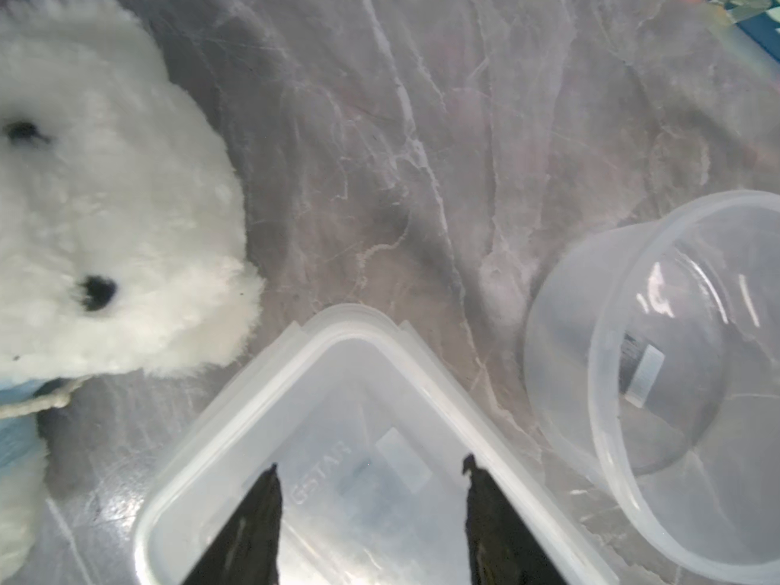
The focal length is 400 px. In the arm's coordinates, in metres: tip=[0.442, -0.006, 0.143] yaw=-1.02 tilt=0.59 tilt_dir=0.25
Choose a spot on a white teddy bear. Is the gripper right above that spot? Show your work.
White teddy bear: pixel (15, 184)
Where the gripper would land: (337, 386)
Offset right in the image ≈ -0.101 m
Offset up in the image ≈ 0.074 m
Image right, in the arm's axes = (cos(yaw), sin(yaw)) = (cos(-1.02), sin(-1.02)) = (0.523, -0.852)
Image up, in the arm's axes = (-sin(yaw), cos(yaw)) = (0.852, 0.523)
Move = offset right × image right + offset up × image up = -0.101 × (0.523, -0.852) + 0.074 × (0.852, 0.523) = (0.010, 0.125) m
Target = tip + move = (0.442, -0.006) + (0.010, 0.125) = (0.452, 0.119) m
Length of the move = √(0.010² + 0.125²) = 0.125 m
Lined up (within 0.02 m)? 0.125 ≥ 0.02, so no
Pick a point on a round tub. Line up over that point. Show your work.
Round tub: pixel (723, 387)
Where the gripper would land: (337, 386)
Offset right in the image ≈ 0.250 m
Offset up in the image ≈ -0.011 m
Image right, in the arm's axes = (cos(yaw), sin(yaw)) = (cos(-1.02), sin(-1.02)) = (0.523, -0.852)
Image up, in the arm's axes = (-sin(yaw), cos(yaw)) = (0.852, 0.523)
Move = offset right × image right + offset up × image up = 0.250 × (0.523, -0.852) + (-0.011) × (0.852, 0.523) = (0.121, -0.219) m
Target = tip + move = (0.442, -0.006) + (0.121, -0.219) = (0.563, -0.225) m
Length of the move = √(0.121² + (-0.219)²) = 0.250 m
Lined up before moving (within 0.02 m)? 0.250 ≥ 0.02, so no
